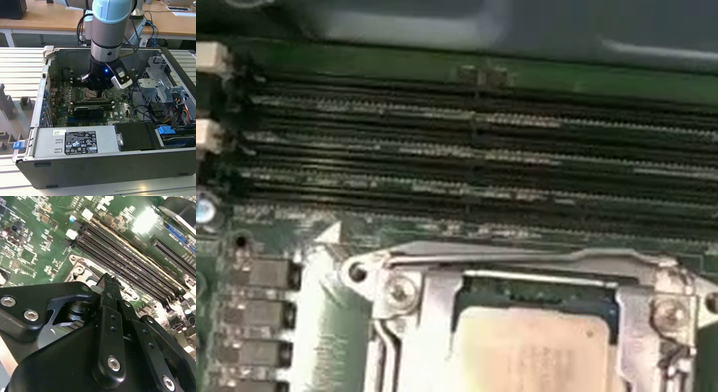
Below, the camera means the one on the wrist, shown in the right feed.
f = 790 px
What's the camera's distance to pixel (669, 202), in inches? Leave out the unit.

8.2

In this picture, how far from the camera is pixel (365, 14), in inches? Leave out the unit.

8.6

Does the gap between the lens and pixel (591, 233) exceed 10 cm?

yep

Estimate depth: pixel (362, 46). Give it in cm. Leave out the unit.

22.4

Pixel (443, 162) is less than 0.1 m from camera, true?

nope

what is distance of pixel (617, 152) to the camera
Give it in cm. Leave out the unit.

21.0

